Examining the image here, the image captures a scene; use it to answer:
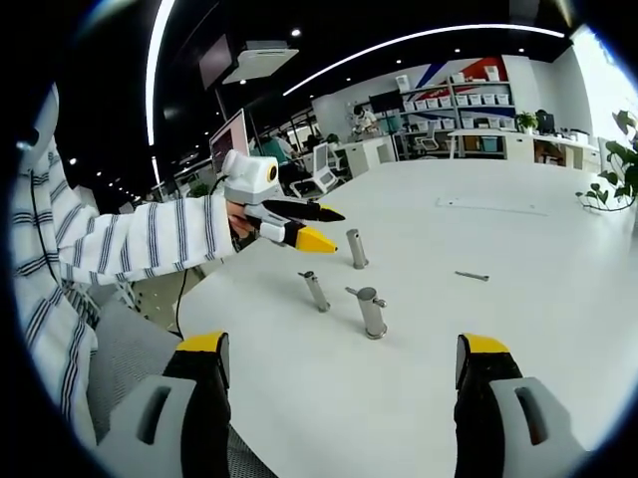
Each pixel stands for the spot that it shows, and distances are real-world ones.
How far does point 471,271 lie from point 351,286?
7.15 inches

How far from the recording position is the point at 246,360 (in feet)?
0.77

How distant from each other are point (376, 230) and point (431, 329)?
27.0 cm

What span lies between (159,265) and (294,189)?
2241mm

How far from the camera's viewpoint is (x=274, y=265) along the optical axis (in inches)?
17.43

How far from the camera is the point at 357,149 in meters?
3.27

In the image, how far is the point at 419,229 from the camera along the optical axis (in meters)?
0.40

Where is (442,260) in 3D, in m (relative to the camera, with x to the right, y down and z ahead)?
(0.170, 0.024, 0.299)

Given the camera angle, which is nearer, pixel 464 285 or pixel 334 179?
pixel 464 285

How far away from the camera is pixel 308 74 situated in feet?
12.04

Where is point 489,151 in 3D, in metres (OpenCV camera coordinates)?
(3.300, -1.950, 3.219)

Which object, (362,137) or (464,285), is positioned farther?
(362,137)

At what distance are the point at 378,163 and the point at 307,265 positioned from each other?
3502mm

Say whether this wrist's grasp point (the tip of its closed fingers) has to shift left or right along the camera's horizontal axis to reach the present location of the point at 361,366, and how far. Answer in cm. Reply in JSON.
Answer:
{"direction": "right", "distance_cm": 2.6}

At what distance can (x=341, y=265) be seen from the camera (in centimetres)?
37.1

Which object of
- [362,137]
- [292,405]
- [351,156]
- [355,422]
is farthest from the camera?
[362,137]

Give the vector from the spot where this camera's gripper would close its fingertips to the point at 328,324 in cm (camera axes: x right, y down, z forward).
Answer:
(-0.9, 4.1, 13.6)

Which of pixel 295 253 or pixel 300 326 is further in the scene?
pixel 295 253

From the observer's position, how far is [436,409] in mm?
126

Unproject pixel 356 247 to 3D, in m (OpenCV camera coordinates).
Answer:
(0.037, 0.004, 0.329)

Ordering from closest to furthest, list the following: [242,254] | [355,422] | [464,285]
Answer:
[355,422] < [464,285] < [242,254]

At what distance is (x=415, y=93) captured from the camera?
12.664ft

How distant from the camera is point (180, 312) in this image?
0.38 metres

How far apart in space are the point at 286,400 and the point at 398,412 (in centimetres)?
11.4

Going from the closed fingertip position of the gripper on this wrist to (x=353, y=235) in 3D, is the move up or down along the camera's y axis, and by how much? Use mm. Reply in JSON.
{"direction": "up", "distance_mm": 76}

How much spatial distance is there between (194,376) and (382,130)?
179.85 inches

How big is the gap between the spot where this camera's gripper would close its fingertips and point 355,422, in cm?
10.1
